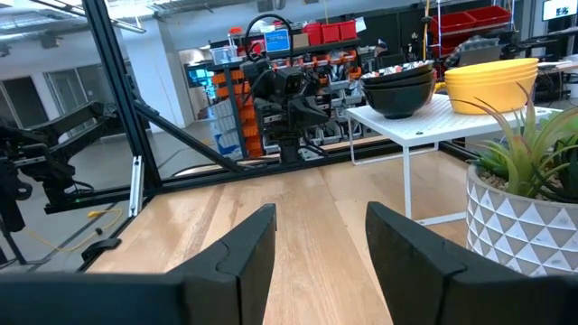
To point right at the bowls at column 402, row 90, I need to shift 16.1 cm right and 0.5 cm up.
The depth of the bowls at column 402, row 90 is 44.9 cm.
